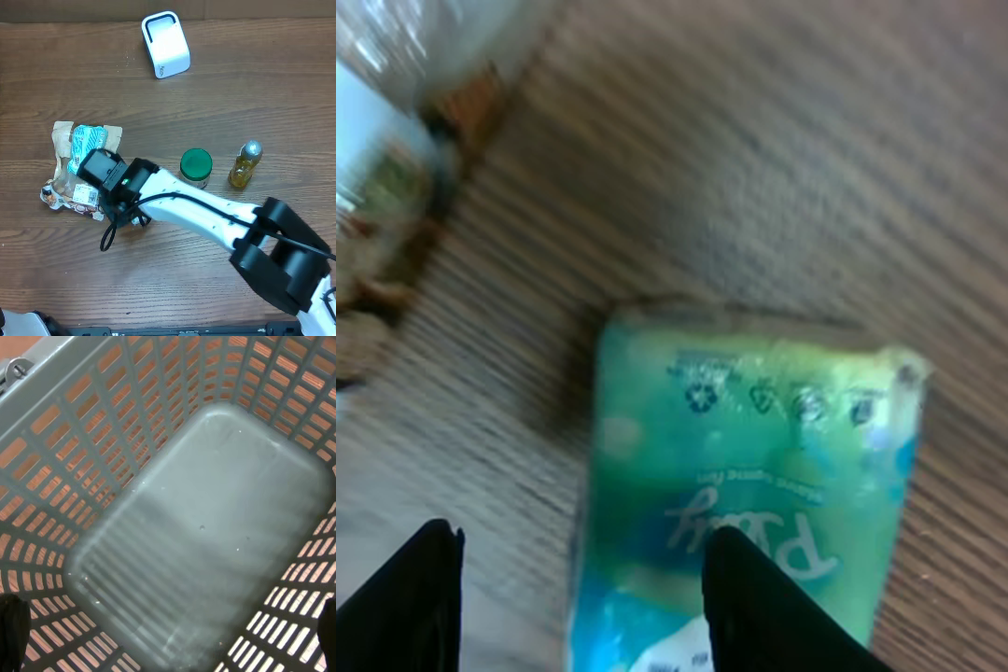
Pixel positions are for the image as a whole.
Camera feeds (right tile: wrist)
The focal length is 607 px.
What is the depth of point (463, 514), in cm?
12.8
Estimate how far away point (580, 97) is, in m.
0.111
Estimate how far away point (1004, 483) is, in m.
0.122
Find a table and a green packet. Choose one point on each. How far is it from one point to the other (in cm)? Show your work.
Table: pixel (903, 152), depth ~ 11.0 cm
Green packet: pixel (756, 430), depth ~ 9.7 cm
Gap across the image ~ 5.8 cm
Depth gap = 11.0 - 9.7 = 1.3 cm
Distance = sqrt(gap across the image**2 + depth gap**2) = sqrt(5.8**2 + 1.3**2) = 5.9 cm
